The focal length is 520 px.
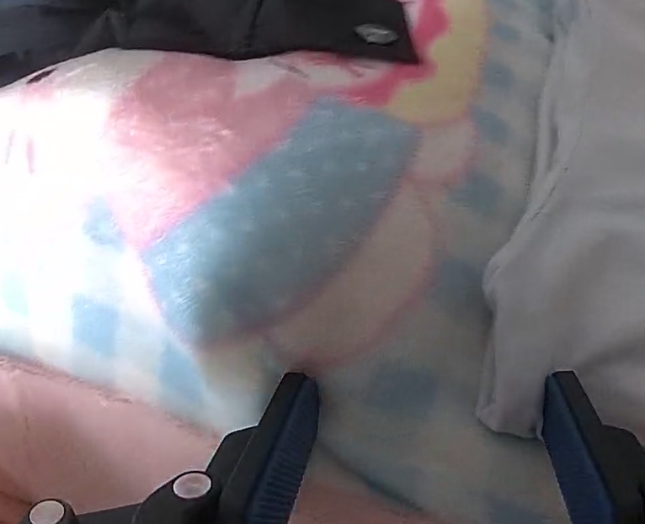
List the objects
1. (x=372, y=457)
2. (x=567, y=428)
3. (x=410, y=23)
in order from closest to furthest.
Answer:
(x=567, y=428), (x=372, y=457), (x=410, y=23)

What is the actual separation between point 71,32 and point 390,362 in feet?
0.64

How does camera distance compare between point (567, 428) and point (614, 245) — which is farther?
point (614, 245)

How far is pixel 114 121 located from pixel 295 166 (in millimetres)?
54

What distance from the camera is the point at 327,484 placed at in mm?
109

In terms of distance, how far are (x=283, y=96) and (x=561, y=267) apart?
0.271 ft

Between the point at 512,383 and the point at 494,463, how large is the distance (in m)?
0.02

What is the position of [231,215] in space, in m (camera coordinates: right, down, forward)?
(-0.020, -0.010, 0.115)

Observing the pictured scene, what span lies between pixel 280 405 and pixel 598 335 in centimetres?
7.3

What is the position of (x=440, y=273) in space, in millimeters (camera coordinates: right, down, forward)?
(26, 3, 113)

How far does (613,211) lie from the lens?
0.12 m

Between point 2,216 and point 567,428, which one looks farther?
point 2,216

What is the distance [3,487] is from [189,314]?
10.6 centimetres

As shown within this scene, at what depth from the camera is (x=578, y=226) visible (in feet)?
0.40

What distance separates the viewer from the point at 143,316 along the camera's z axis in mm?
121

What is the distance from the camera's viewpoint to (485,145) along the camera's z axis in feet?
0.45

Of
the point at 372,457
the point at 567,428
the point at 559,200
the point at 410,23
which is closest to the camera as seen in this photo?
the point at 567,428

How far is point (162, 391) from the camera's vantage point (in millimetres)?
121

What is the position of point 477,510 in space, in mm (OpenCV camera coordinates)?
(32, 55, 102)

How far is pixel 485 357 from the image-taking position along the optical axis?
0.365 feet

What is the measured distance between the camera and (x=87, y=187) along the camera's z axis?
126 mm

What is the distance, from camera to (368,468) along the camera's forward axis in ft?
0.35
